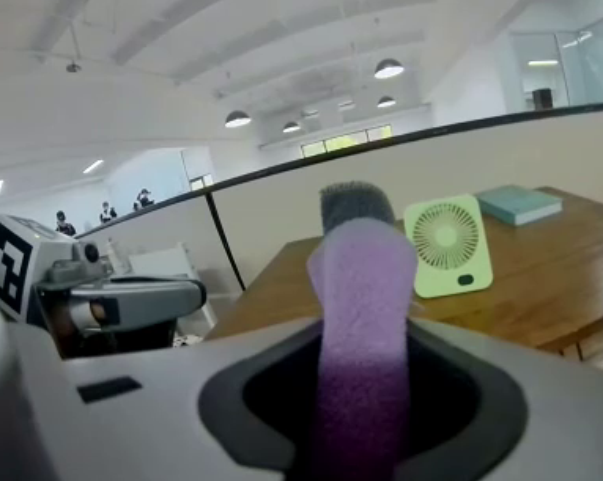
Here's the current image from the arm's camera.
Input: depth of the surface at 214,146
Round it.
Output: About 566 cm.
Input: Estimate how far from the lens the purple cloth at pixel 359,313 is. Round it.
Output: About 8 cm.
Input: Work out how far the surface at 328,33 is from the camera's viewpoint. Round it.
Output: About 323 cm.
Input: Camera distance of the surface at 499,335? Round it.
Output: About 23 cm.
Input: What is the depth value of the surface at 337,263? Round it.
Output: About 10 cm.
